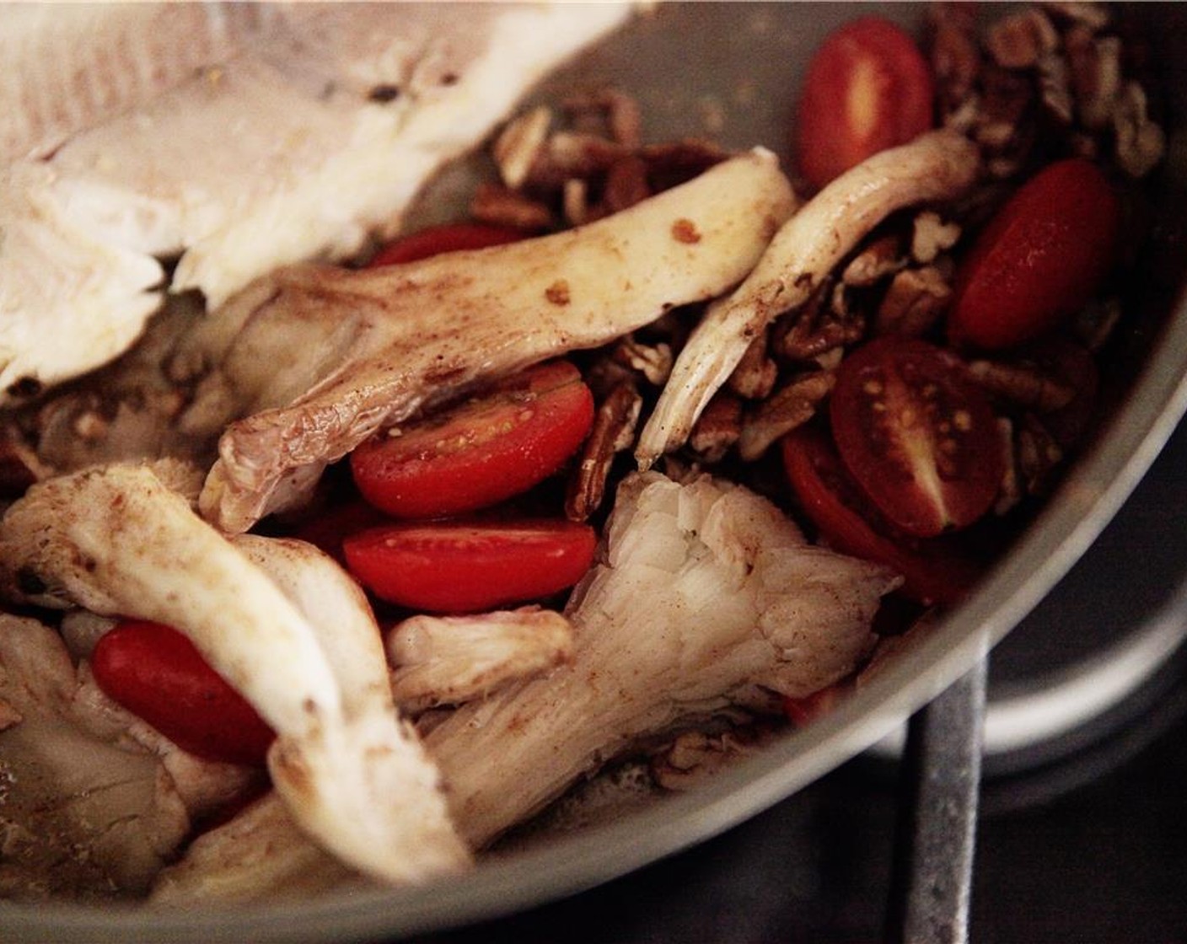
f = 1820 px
The halved cherry tomato seen at 469,563 vs the oyster mushroom seen at 453,324: which is larger in real life? Answer: The oyster mushroom.
What does the chopped pecan piece seen at 603,449 measure lengthwise (cm)? Answer: Around 2 cm.
Let me know the depth of the oyster mushroom seen at 453,324. Use cm. Answer: Around 23 cm.
